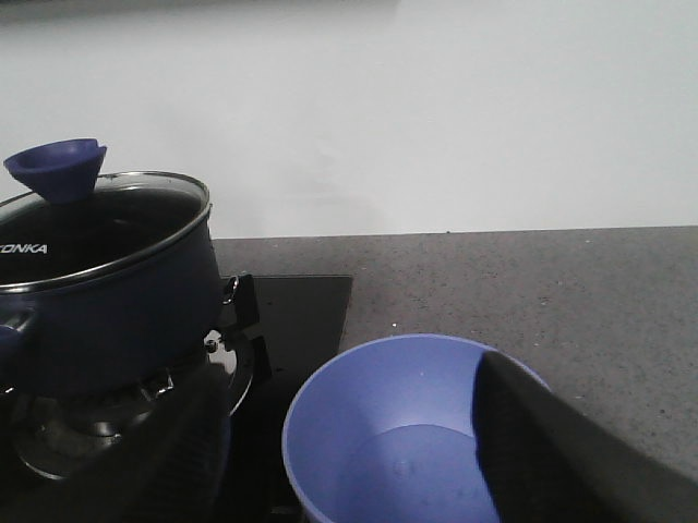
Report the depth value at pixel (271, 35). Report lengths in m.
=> Approximately 0.548 meters.
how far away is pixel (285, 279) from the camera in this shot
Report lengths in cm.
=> Approximately 56.7 centimeters.
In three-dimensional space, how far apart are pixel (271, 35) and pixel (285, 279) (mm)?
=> Approximately 252 millimeters.
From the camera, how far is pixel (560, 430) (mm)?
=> Approximately 81 millimeters.
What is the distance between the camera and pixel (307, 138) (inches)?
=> Approximately 23.5 inches.
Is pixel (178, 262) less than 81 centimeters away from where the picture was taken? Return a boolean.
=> True
